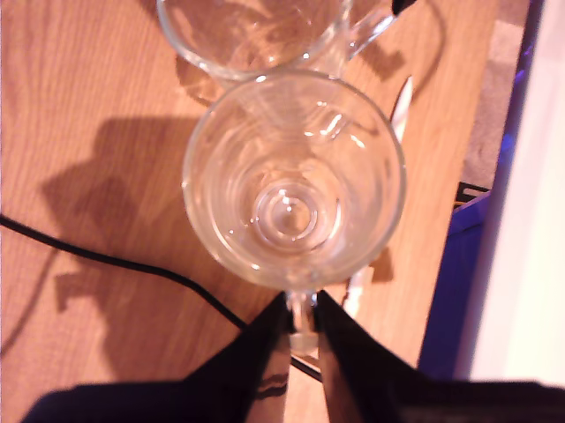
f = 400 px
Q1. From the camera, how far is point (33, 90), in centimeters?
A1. Roughly 24cm from the viewpoint.

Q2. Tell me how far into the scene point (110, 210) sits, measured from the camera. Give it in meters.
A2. 0.23m or so.

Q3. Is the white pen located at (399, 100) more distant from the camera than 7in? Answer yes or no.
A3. yes

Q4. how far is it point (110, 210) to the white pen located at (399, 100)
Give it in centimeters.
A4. roughly 18cm

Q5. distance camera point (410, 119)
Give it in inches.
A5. Close to 10in.

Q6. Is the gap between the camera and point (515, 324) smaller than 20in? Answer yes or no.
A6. yes

